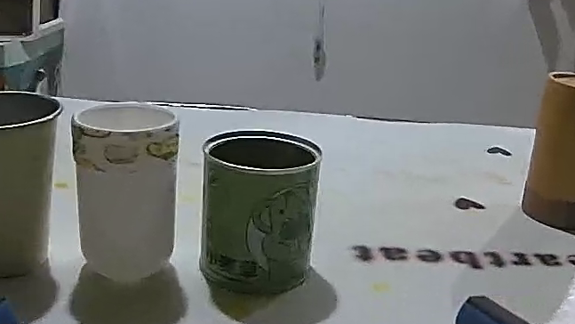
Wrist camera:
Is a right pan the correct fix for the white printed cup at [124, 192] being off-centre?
No.

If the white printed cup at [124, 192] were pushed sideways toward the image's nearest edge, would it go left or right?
Left.

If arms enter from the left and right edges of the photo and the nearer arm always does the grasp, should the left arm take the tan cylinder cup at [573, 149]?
No.

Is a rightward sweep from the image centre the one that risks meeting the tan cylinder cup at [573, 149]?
Yes.

